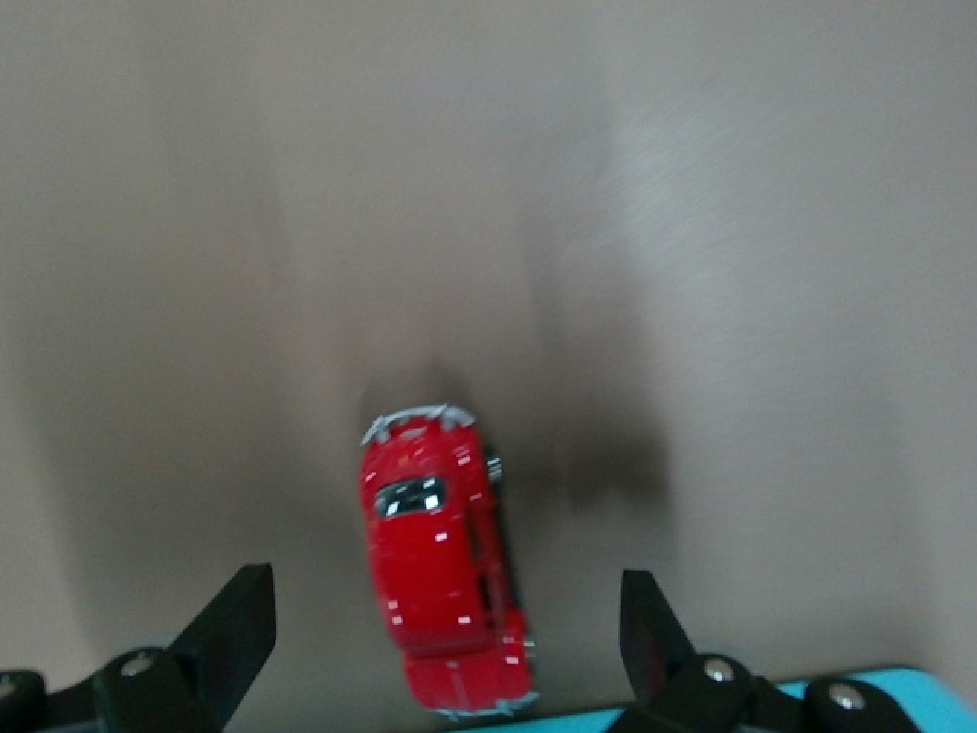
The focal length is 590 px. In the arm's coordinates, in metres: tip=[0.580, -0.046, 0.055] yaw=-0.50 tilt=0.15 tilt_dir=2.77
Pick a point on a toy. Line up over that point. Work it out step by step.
Toy: pixel (429, 480)
Spot straight below the gripper: (469, 544)
Gap right in the picture ≈ -0.014 m
Gap up in the picture ≈ 0.020 m
Picture right, in the arm's axes = (cos(yaw), sin(yaw)) = (cos(-0.50), sin(-0.50)) = (0.878, -0.479)
Picture up, in the arm's axes = (-sin(yaw), cos(yaw)) = (0.479, 0.878)
Move = gap right × picture right + gap up × picture up = -0.014 × (0.878, -0.479) + 0.020 × (0.479, 0.878) = (-0.003, 0.024) m
Target = tip + move = (0.580, -0.046) + (-0.003, 0.024) = (0.577, -0.022) m
Length of the move = √((-0.003)² + 0.024²) = 0.024 m
Lined up to begin with (within 0.02 m)? 0.024 ≥ 0.02, so no
